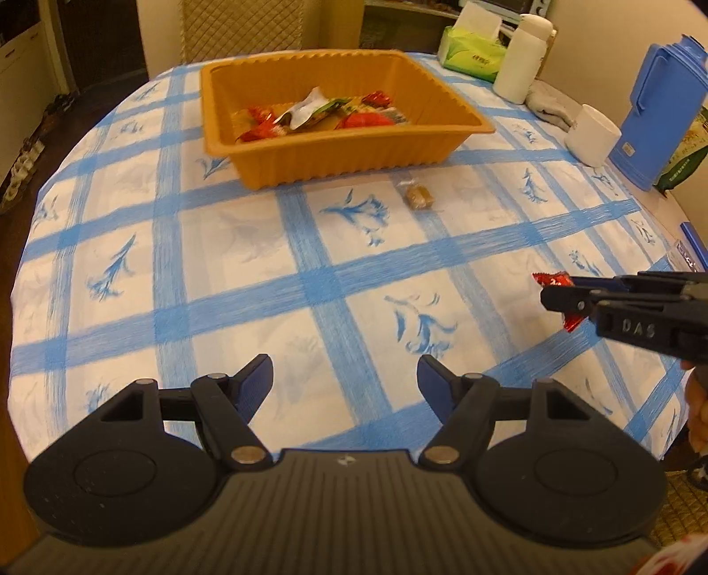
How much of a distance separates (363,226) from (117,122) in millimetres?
385

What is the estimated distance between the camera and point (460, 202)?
1.024 ft

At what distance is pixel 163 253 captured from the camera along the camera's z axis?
0.240 m

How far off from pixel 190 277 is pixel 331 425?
0.149 metres

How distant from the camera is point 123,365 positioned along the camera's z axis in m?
0.188

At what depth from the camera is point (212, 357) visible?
0.664ft

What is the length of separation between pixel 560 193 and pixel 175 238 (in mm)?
443

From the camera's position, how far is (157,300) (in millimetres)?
218

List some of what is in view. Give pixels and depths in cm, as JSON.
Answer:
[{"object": "orange plastic tray", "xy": [354, 155], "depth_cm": 28.2}, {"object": "grey cloth", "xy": [549, 104], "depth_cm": 47.2}, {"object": "green tissue pack", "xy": [471, 53], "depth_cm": 50.0}, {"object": "white bottle", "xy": [525, 58], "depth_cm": 42.3}, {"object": "white cup", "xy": [593, 135], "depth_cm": 37.6}, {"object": "blue-checked cloth", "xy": [310, 274], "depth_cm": 24.5}]

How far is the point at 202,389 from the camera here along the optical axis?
8.7cm

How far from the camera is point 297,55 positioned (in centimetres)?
33.9

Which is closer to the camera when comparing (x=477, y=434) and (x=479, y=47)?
(x=477, y=434)

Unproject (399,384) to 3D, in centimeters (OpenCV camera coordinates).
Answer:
(3.5, 6.9, 20.8)

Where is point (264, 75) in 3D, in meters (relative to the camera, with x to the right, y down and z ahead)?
(-0.100, -0.252, 0.342)

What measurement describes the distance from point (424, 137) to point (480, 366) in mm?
208

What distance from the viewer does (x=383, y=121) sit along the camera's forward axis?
0.301 metres

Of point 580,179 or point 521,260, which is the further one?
point 580,179
